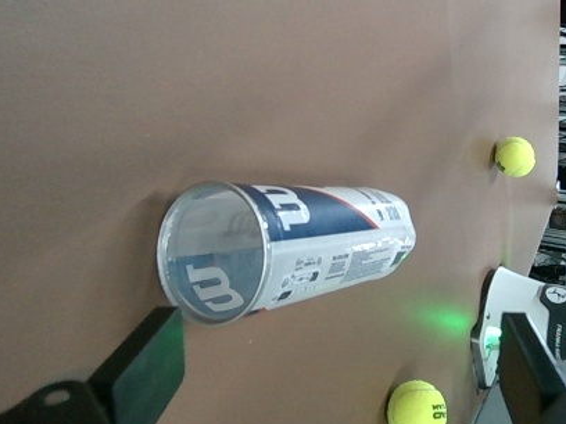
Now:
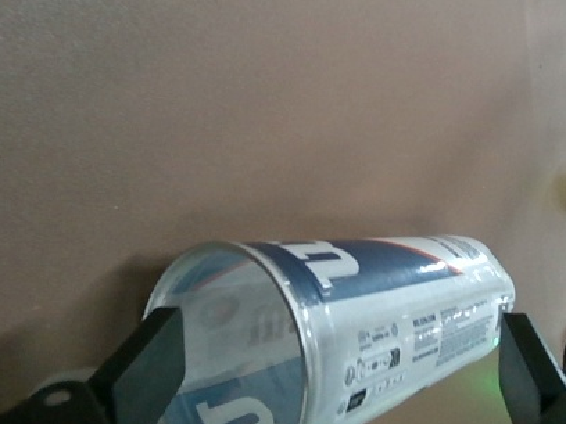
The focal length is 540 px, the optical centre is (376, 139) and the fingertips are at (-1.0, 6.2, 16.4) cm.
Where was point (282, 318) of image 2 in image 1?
[248, 227]
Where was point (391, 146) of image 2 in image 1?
[331, 110]
